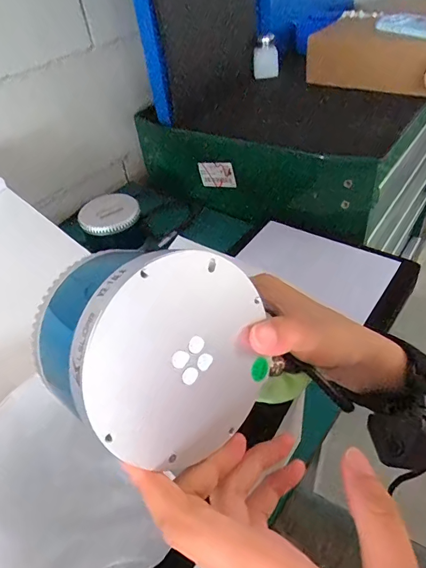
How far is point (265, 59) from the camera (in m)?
0.870
